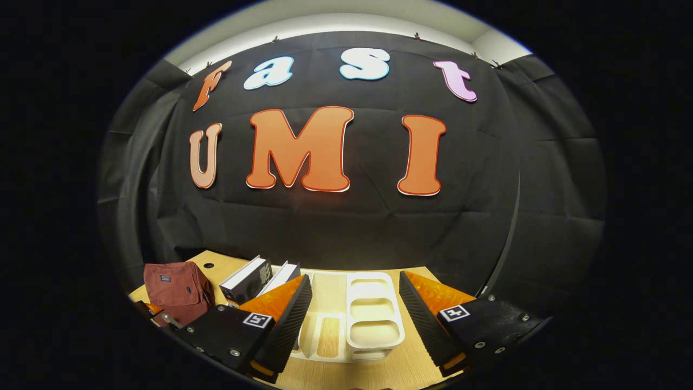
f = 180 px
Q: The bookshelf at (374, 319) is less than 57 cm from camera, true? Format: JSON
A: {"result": true}
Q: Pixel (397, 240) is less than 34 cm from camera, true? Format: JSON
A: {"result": false}
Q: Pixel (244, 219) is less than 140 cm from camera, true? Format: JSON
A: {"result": true}
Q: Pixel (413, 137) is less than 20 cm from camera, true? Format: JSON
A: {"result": false}
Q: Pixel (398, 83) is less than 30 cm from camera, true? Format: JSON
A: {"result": false}
